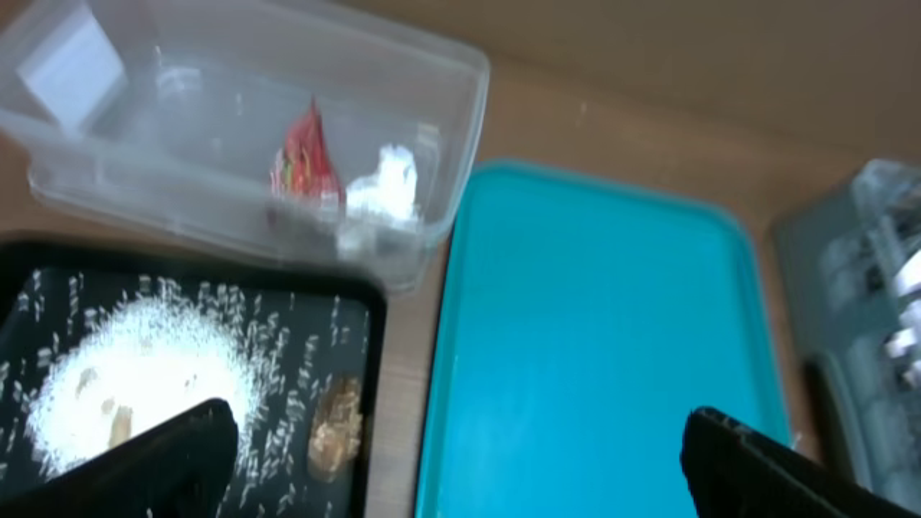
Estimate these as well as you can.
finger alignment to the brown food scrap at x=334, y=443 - Left: 8 cm, down: 17 cm.
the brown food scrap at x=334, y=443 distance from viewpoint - 31 cm.
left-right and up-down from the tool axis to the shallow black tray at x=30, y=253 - Left: 30 cm, down: 7 cm.
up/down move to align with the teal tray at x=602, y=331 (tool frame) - Down: 16 cm.
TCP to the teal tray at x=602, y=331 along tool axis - 27 cm.
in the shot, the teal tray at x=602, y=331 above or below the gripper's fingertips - Above.
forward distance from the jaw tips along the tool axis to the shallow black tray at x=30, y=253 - 22 cm.
